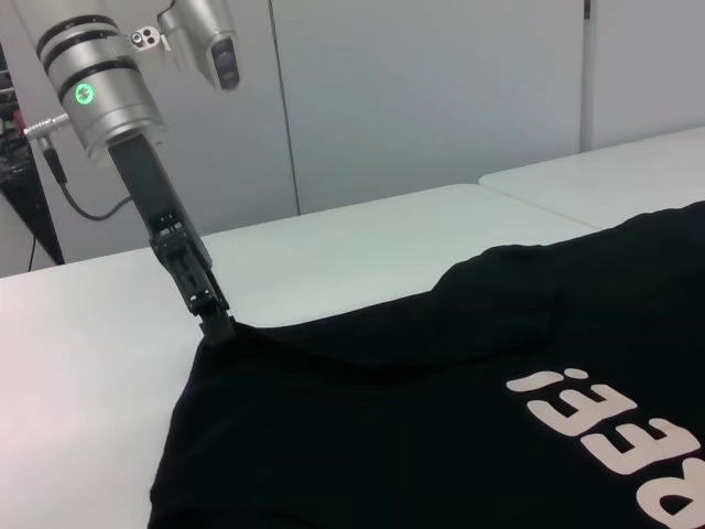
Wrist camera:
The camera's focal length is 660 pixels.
the spot at <258, 267> distance from viewpoint = 635 mm.
the spot at <425, 200> distance from viewpoint = 788 mm.
the spot at <384, 200> distance from viewpoint = 806 mm.
the spot at <576, 471> distance from viewpoint = 324 mm.
the spot at <314, 447> distance from viewpoint = 357 mm.
the spot at <280, 412> distance from viewpoint = 387 mm.
